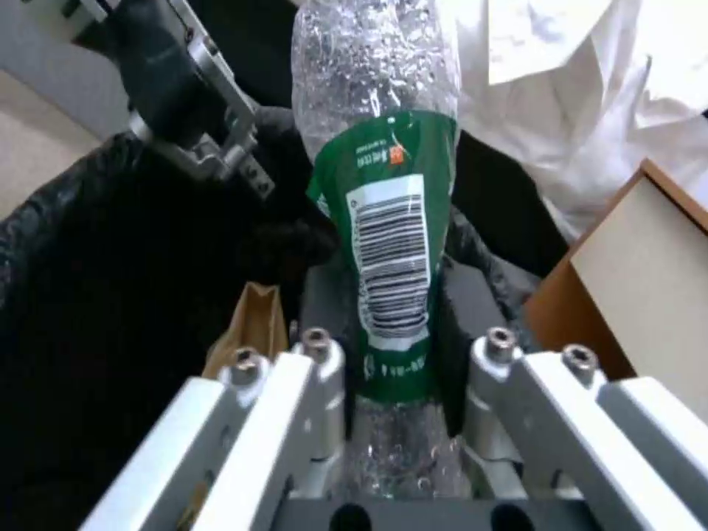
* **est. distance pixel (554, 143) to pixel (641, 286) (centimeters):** 19
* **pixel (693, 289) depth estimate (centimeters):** 45
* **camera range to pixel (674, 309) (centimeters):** 46
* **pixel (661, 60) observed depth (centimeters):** 58
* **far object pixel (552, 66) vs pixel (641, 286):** pixel (641, 286)
